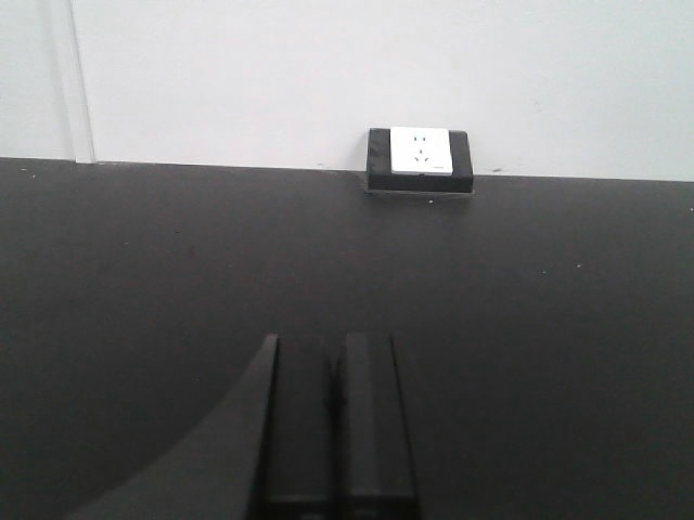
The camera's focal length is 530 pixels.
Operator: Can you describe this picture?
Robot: A dark gripper points across a mostly empty black surface towards a power socket in a black housing by a pale wall.
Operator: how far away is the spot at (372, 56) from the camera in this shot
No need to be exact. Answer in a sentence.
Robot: It's roughly 76cm from the lens.
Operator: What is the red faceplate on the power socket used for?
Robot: The faceplate is white, not red, and it has slots for plugging in electrical devices.
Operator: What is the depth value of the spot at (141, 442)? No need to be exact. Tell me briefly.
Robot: 32cm or so.
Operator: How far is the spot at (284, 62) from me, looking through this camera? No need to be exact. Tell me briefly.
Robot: 77cm or so.
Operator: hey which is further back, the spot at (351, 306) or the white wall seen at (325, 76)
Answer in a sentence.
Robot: The white wall seen at (325, 76) is farther.
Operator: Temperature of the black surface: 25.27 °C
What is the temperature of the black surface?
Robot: The black surface is at 25.27 °C.
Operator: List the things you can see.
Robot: Power socket, black surface, wall, gripper fingers
